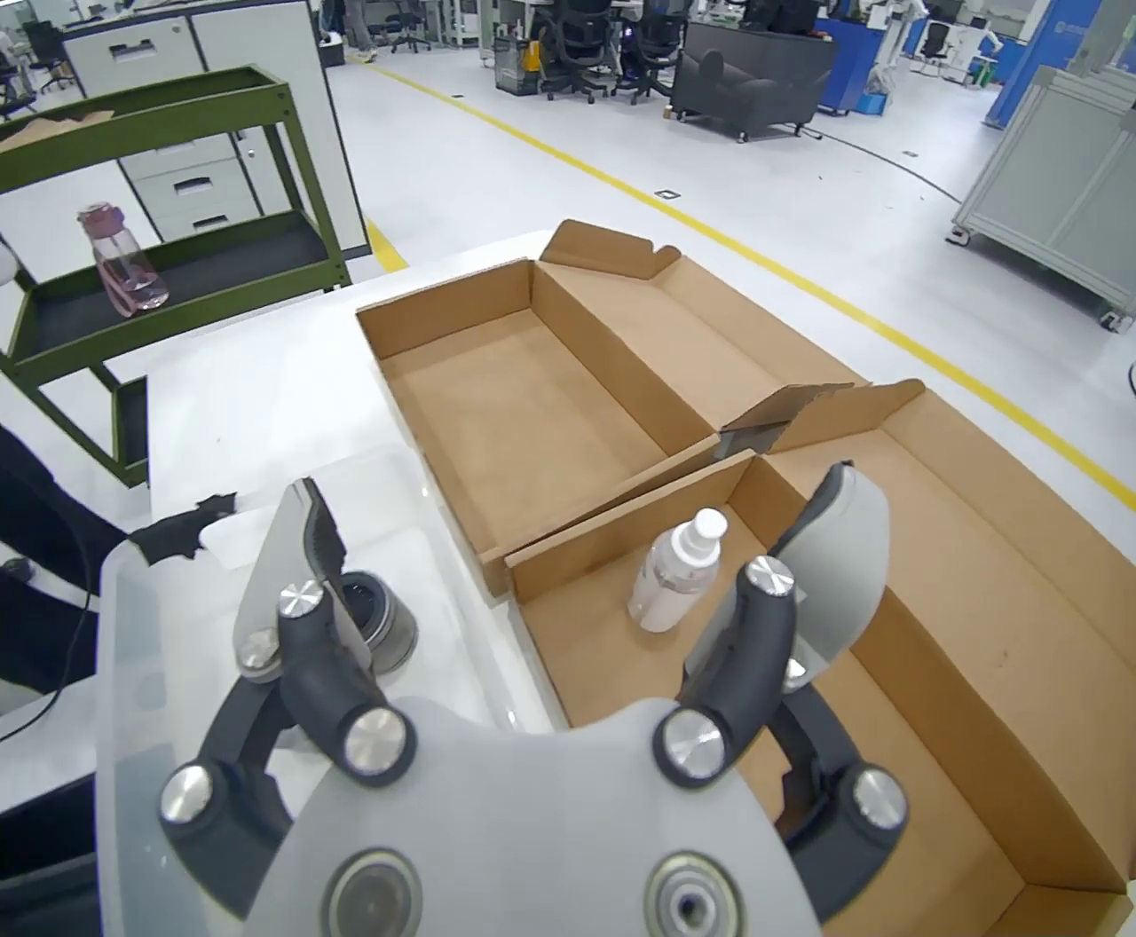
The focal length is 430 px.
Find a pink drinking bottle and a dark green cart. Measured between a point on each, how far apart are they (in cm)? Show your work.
Pink drinking bottle: at (118, 261), depth ≈ 81.6 cm
Dark green cart: at (169, 132), depth ≈ 63.1 cm
Offset in the image plane ≈ 30.0 cm
Depth offset = 81.6 - 63.1 = 18.5 cm
Straight-line distance = sqrt(offset in the image plane^2 + depth offset^2) = sqrt(30.0^2 + 18.5^2) = 35.2 cm
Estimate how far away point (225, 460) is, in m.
0.410
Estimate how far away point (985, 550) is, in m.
0.318
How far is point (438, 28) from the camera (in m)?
4.338
